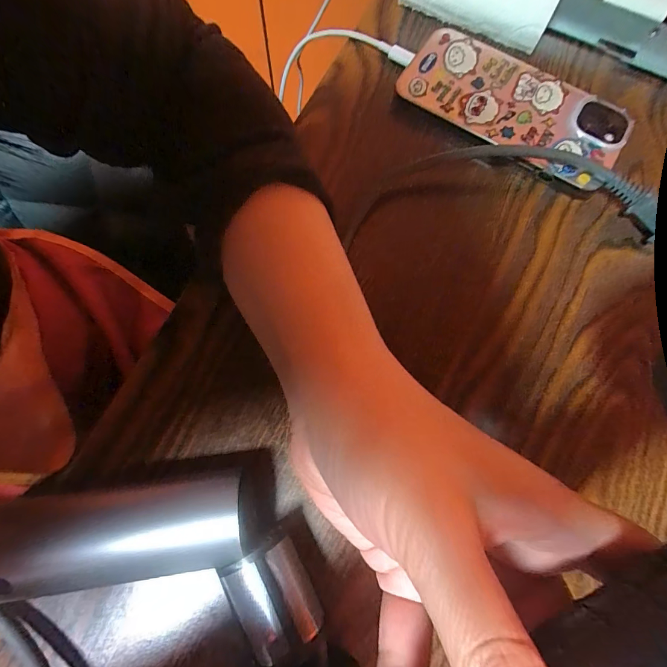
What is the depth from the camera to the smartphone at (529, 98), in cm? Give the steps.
Edges: (414, 56), (618, 157)
Physical span across the line of sight ≈ 13.9 cm
Span in pixels = √((618 - 414)² + (157 - 56)²) = 228 px
Focal length ≈ 360 px
Distance from the camera = focal length × physical span / span in pixels = 360 × 13.9 / 228 = 21.9 cm
